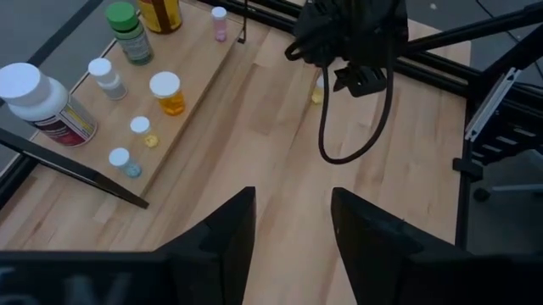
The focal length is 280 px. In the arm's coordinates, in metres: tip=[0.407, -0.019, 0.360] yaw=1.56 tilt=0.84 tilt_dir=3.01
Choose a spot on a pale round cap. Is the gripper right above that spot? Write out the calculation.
Pale round cap: at (25, 85)
Where the gripper would land: (250, 274)
Error right in the image ≈ -0.282 m
Error up in the image ≈ 0.188 m
Image right, in the arm's axes = (cos(yaw), sin(yaw)) = (cos(1.56), sin(1.56)) = (0.011, 1.000)
Image up, in the arm's axes = (-sin(yaw), cos(yaw)) = (-1.000, 0.011)
Move = error right · image right + error up · image up = -0.282 · (0.011, 1.000) + 0.188 · (-1.000, 0.011) = (-0.191, -0.280) m
Goal = tip + move = (0.407, -0.019) + (-0.191, -0.280) = (0.216, -0.299) m
Distance to move = √((-0.191)² + (-0.280)²) = 0.339 m
Lined up (within 0.02 m)? 0.339 ≥ 0.02, so no
